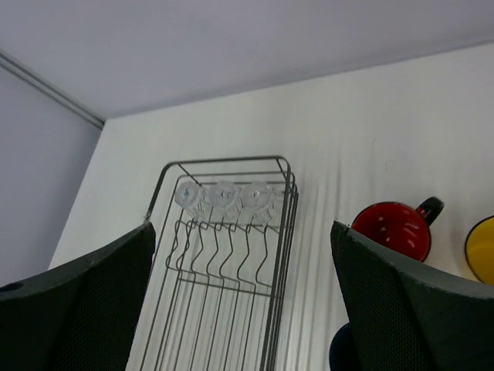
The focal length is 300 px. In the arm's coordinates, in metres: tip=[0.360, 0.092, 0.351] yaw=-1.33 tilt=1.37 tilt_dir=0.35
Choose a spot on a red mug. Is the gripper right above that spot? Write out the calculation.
Red mug: pixel (397, 226)
Going straight down, the gripper lands at: (356, 300)
Offset right in the picture ≈ 0.073 m
Offset up in the picture ≈ 0.082 m
Picture right, in the arm's axes = (cos(yaw), sin(yaw)) = (cos(-1.33), sin(-1.33)) = (0.238, -0.971)
Picture up, in the arm's axes = (-sin(yaw), cos(yaw)) = (0.971, 0.238)
Move = offset right × picture right + offset up × picture up = 0.073 × (0.238, -0.971) + 0.082 × (0.971, 0.238) = (0.097, -0.051) m
Target = tip + move = (0.360, 0.092) + (0.097, -0.051) = (0.457, 0.041) m
Distance to move = √(0.097² + (-0.051)²) = 0.110 m
Lined up (within 0.02 m)? 0.110 ≥ 0.02, so no
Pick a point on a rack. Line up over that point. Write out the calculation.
Rack: pixel (213, 308)
Going straight down, the gripper lands at: (356, 300)
Offset right in the picture ≈ -0.236 m
Offset up in the picture ≈ 0.001 m
Picture right, in the arm's axes = (cos(yaw), sin(yaw)) = (cos(-1.33), sin(-1.33)) = (0.238, -0.971)
Picture up, in the arm's axes = (-sin(yaw), cos(yaw)) = (0.971, 0.238)
Move = offset right × picture right + offset up × picture up = -0.236 × (0.238, -0.971) + 0.001 × (0.971, 0.238) = (-0.055, 0.229) m
Target = tip + move = (0.360, 0.092) + (-0.055, 0.229) = (0.305, 0.321) m
Distance to move = √((-0.055)² + 0.229²) = 0.236 m
Lined up before the move (within 0.02 m)? 0.236 ≥ 0.02, so no
